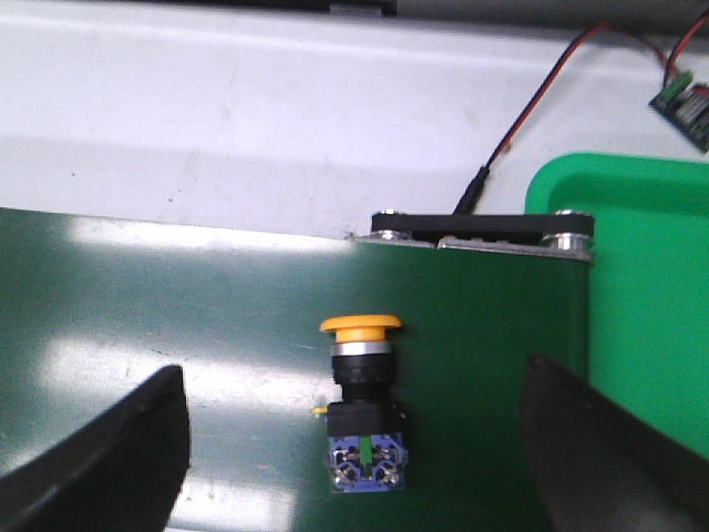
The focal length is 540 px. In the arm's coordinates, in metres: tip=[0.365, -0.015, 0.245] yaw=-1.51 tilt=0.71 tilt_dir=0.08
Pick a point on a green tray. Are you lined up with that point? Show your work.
Green tray: at (648, 204)
Spot straight below the gripper: (369, 426)
Error right in the image ≈ 0.176 m
Error up in the image ≈ 0.132 m
Image right, in the arm's axes = (cos(yaw), sin(yaw)) = (cos(-1.51), sin(-1.51)) = (0.061, -0.998)
Image up, in the arm's axes = (-sin(yaw), cos(yaw)) = (0.998, 0.061)
Move = error right × image right + error up × image up = 0.176 × (0.061, -0.998) + 0.132 × (0.998, 0.061) = (0.142, -0.168) m
New position = tip + move = (0.365, -0.015) + (0.142, -0.168) = (0.507, -0.183) m
Length of the move = √(0.142² + (-0.168)²) = 0.220 m
Lined up (within 0.02 m)? 0.220 ≥ 0.02, so no
